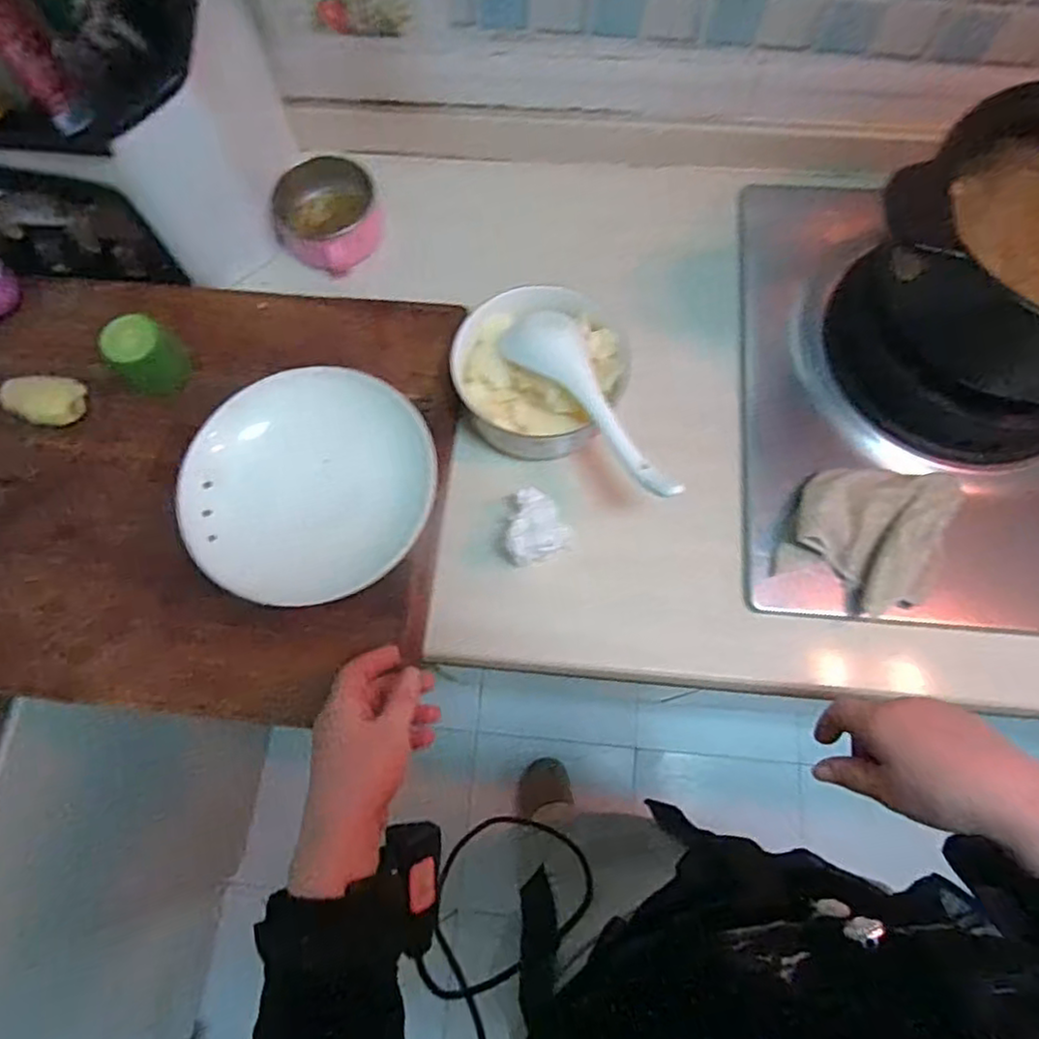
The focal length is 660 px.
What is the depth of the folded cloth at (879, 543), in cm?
54.3
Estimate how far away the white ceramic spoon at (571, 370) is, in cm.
54.5
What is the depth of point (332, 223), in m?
0.634
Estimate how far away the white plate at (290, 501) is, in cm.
53.1
